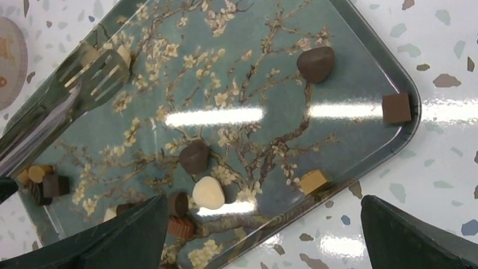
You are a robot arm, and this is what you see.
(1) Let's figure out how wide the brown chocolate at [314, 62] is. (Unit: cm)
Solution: 3.3 cm
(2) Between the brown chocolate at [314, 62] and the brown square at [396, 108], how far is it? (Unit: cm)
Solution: 7.8 cm
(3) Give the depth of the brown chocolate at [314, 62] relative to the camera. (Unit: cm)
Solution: 28.9 cm
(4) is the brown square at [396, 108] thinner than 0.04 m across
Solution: yes
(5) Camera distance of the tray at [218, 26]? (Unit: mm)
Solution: 347 mm
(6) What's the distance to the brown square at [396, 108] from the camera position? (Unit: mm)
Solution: 275 mm
